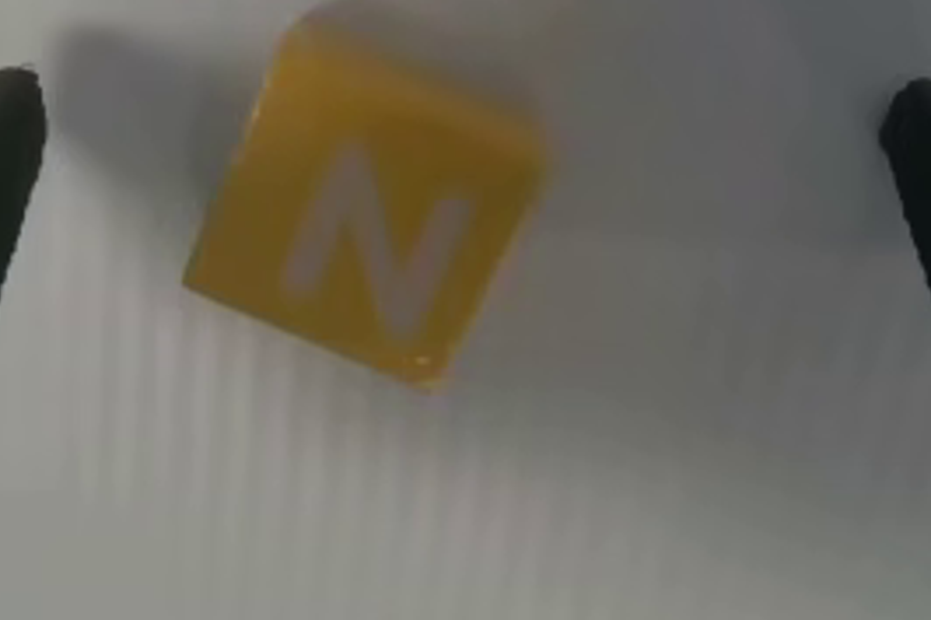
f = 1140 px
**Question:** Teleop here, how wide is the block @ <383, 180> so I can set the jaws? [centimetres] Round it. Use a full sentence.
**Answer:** From the image, the width of the block @ <383, 180> is estimated at 3 centimetres.

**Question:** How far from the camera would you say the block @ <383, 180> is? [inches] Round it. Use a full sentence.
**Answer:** In this image, the depth of the block @ <383, 180> is roughly 5 inches.

